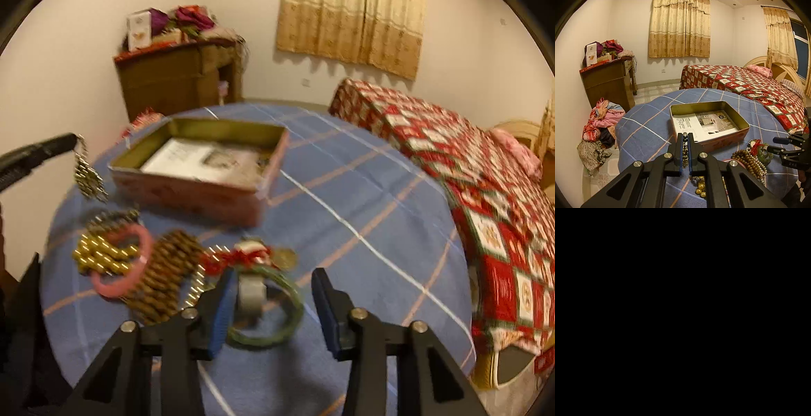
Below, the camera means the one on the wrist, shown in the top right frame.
Seen from the camera, the tin at (708, 145) lies at a depth of 200 millimeters.
Seen from the camera, pixel (665, 45) lies at a depth of 1797 millimeters.
Seen from the camera, pixel (612, 107) lies at a depth of 915 millimeters.
Seen from the camera, pixel (647, 71) lies at a depth of 2034 millimeters.
Seen from the camera, pixel (692, 162) lies at a depth of 70 millimeters.
Seen from the camera, pixel (678, 109) lies at a depth of 316 millimeters.
